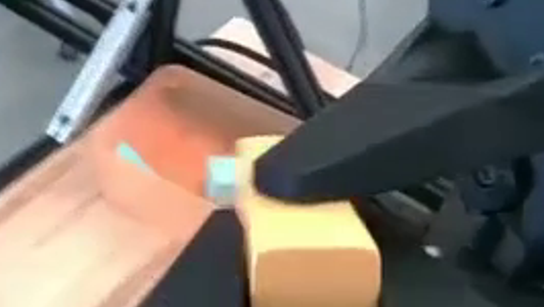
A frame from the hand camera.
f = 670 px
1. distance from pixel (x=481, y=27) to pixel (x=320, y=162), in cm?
approx. 6 cm
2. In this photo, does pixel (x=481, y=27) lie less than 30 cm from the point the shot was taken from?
yes
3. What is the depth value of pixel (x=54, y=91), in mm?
approx. 1994 mm
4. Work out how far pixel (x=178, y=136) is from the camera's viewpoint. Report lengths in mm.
approx. 610 mm
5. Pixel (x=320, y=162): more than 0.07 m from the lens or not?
yes
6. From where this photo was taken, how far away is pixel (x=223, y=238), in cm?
approx. 9 cm
